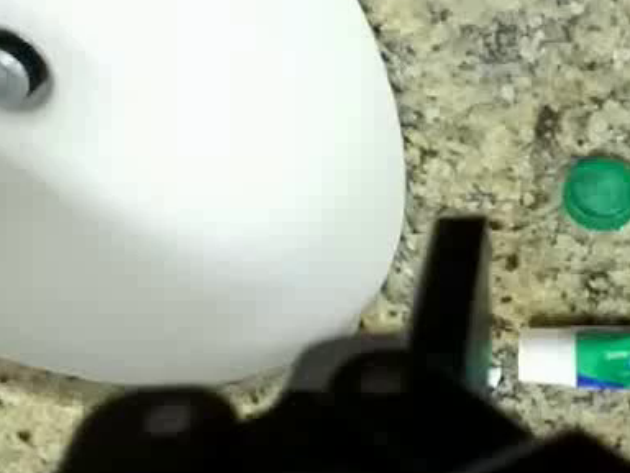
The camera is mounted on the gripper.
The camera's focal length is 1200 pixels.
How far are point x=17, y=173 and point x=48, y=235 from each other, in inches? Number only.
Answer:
1.3
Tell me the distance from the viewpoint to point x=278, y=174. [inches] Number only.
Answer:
20.9
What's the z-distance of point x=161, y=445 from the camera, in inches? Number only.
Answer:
4.4
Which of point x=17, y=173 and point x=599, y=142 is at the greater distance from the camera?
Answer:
point x=17, y=173
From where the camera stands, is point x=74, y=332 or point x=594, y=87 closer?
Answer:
point x=594, y=87
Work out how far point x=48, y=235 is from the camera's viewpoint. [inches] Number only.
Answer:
23.7
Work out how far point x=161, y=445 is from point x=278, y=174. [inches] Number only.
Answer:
16.6
